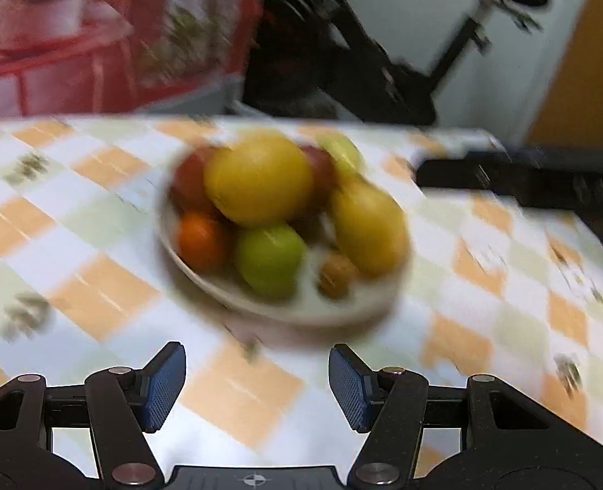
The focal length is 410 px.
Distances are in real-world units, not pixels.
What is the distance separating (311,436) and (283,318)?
2.87 inches

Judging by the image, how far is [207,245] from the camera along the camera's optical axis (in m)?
0.261

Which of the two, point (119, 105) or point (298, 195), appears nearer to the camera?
point (298, 195)

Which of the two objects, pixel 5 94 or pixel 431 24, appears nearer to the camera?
pixel 5 94

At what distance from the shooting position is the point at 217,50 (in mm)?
1126

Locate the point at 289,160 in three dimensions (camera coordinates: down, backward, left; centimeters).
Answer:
(-5.0, -24.4, 0.7)

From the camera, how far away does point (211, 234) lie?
263 mm

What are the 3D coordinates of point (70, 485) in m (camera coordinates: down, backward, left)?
(0.038, -0.049, 0.035)

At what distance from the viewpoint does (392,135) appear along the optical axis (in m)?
0.530

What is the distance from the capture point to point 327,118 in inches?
59.90

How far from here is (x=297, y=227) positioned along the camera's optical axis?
314 millimetres

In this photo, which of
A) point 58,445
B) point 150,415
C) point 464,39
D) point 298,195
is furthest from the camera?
point 464,39

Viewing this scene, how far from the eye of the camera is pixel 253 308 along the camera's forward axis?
0.809 feet

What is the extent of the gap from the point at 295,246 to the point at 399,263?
91 millimetres

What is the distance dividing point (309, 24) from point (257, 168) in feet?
3.823

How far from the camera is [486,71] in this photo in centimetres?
127.9

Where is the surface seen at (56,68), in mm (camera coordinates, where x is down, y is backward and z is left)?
(-368, -684, 491)

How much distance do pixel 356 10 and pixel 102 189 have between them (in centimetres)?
139.0

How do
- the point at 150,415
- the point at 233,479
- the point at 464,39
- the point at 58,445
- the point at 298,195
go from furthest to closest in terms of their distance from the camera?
1. the point at 464,39
2. the point at 298,195
3. the point at 58,445
4. the point at 150,415
5. the point at 233,479

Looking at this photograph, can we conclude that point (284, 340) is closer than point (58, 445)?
No

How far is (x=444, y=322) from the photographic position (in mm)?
303

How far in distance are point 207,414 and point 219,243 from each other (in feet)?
0.358

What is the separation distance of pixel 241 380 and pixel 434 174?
15.4cm
